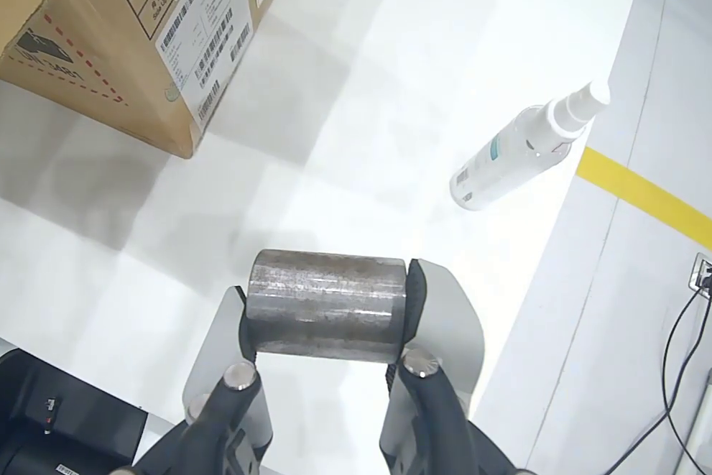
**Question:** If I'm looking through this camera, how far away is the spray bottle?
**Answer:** 8.1 inches, roughly.

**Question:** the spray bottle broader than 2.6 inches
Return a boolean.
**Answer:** false

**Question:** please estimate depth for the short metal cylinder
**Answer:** It's 4.2 inches away.

